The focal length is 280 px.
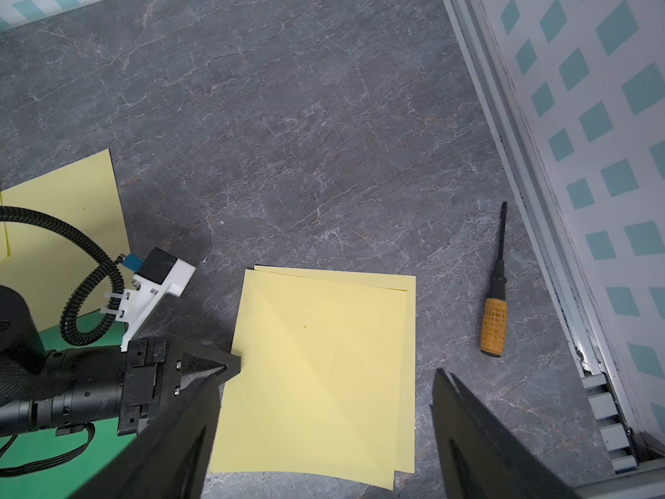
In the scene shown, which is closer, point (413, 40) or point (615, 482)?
point (615, 482)

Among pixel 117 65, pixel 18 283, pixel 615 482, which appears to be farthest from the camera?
pixel 117 65

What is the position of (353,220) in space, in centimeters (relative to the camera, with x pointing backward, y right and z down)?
(-34.3, 2.5, -3.4)

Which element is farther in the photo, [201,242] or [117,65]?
[117,65]

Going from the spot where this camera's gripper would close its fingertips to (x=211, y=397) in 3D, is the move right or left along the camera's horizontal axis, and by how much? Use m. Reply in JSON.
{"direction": "left", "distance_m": 0.036}

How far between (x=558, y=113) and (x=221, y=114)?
1.358 ft

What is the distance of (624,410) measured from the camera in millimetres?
329

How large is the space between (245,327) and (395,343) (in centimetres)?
17.5

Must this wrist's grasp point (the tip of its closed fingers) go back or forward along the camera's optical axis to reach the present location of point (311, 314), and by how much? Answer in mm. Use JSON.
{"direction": "forward", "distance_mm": 232}

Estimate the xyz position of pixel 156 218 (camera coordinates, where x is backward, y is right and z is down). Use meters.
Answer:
(-0.349, -0.228, -0.038)

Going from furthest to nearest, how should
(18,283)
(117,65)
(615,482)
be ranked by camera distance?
(117,65) > (18,283) > (615,482)

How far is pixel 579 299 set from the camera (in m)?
0.35

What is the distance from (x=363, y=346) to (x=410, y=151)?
22.8 cm

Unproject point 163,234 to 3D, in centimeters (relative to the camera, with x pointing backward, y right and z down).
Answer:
(-34.6, -21.6, -1.8)

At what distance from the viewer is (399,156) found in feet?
1.16

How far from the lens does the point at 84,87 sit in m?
0.38

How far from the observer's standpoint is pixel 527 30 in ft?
1.13

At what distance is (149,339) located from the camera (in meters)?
0.24

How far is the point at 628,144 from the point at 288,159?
343 mm

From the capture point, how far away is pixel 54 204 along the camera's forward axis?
1.159 ft

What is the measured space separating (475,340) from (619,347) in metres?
0.16

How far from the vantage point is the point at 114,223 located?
0.35 metres

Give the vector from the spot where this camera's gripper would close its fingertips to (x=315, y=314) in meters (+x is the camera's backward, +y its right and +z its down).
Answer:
(-0.232, -0.017, 0.022)

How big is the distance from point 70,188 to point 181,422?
1.434 feet

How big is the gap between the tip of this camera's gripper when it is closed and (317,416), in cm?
25.0

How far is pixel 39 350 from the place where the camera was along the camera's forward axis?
203 mm

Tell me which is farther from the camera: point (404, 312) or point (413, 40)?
point (413, 40)
